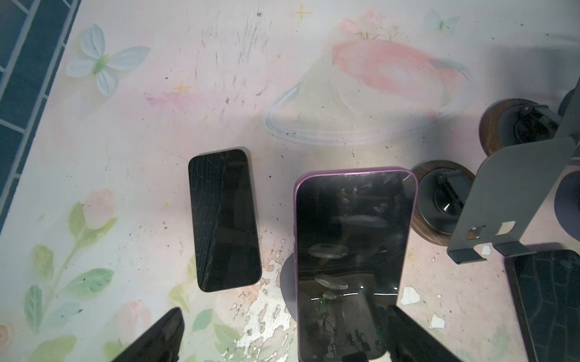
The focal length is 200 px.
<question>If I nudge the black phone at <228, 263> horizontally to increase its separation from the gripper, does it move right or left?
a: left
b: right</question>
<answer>a</answer>
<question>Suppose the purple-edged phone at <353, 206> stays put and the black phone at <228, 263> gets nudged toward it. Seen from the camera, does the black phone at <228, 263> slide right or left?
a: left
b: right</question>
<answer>b</answer>
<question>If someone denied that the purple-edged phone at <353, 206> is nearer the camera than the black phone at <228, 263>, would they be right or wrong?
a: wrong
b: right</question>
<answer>a</answer>
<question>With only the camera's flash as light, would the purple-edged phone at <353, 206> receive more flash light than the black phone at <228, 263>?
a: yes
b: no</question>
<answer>a</answer>
